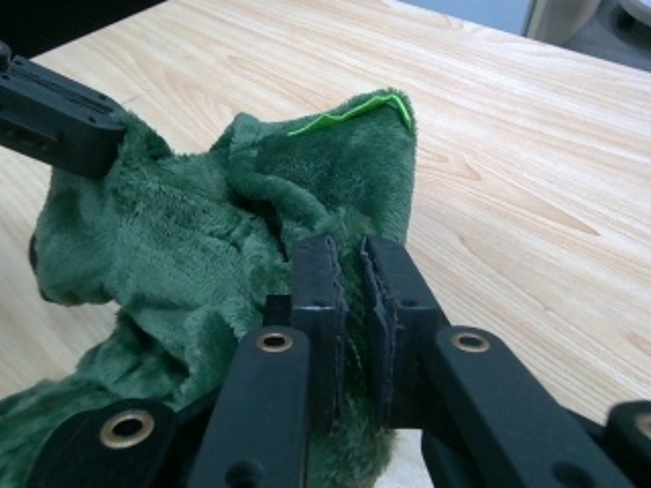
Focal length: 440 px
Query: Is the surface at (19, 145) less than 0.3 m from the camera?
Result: yes
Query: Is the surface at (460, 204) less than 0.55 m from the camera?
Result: yes
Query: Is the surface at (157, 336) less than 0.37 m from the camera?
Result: yes
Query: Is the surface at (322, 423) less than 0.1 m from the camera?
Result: yes
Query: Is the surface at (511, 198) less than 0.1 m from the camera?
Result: no
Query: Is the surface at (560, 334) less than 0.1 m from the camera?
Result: no
